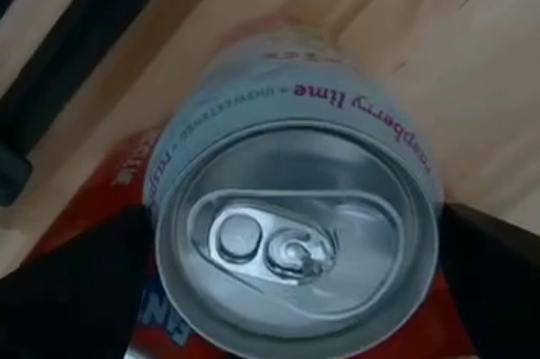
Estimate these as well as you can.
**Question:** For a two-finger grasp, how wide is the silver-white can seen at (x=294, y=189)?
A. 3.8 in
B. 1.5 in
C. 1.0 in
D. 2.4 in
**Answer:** D

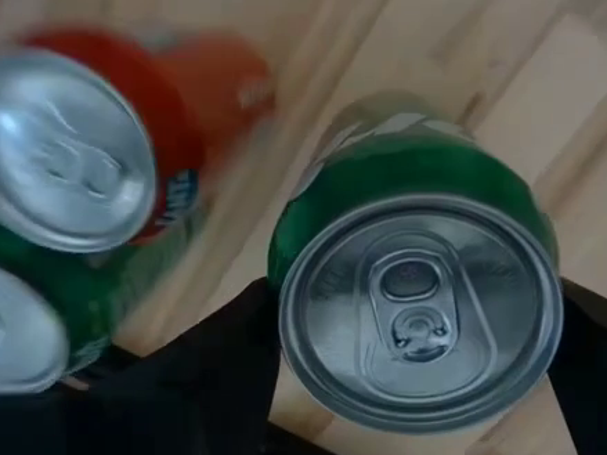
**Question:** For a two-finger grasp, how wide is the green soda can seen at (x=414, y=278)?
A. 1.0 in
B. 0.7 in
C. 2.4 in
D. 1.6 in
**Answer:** C

